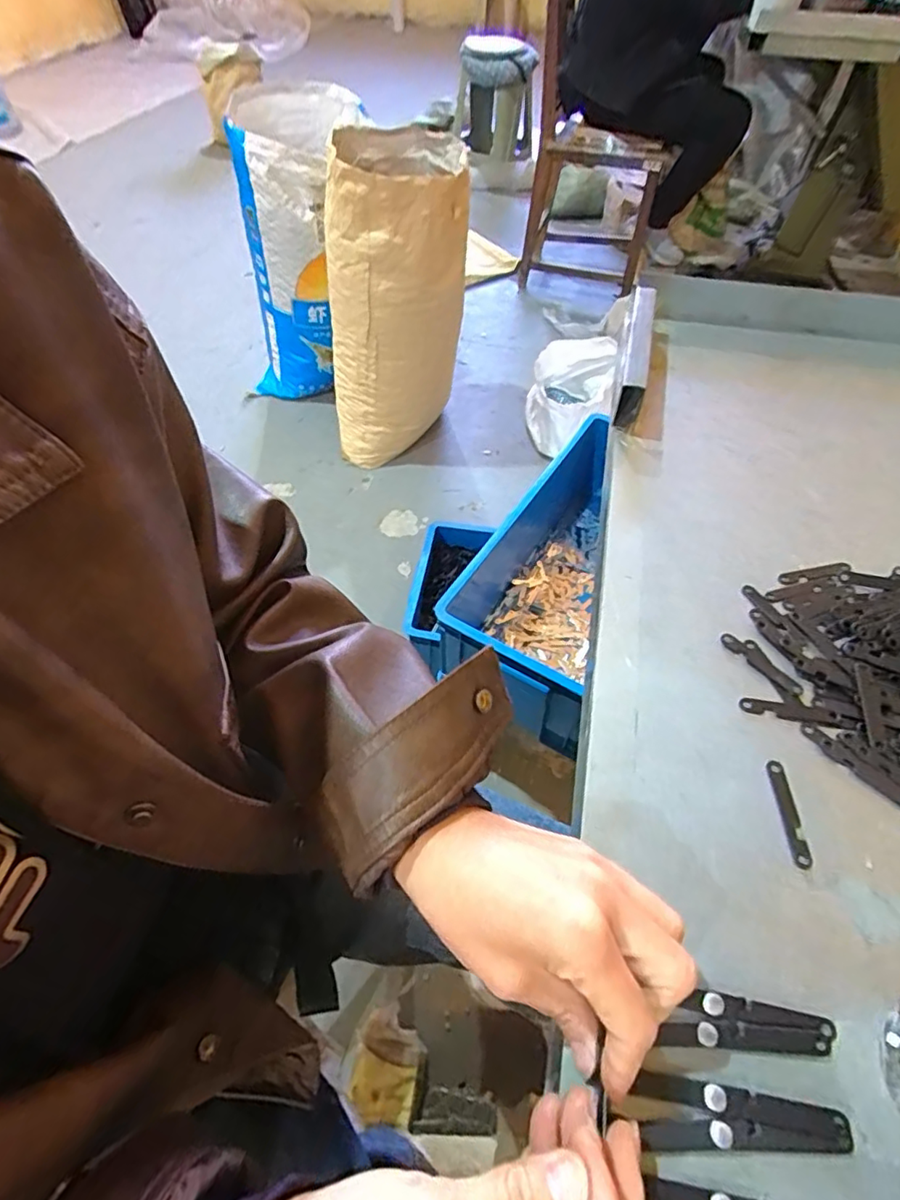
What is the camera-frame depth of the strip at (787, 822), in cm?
29.3
